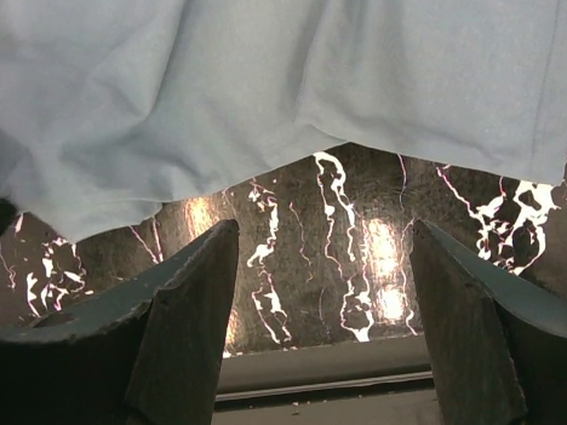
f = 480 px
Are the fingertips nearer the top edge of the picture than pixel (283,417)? Yes.
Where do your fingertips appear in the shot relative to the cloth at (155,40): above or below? Below.
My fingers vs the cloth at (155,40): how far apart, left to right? Left 113 millimeters.
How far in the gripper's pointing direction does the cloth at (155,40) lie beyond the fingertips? 191 millimeters.
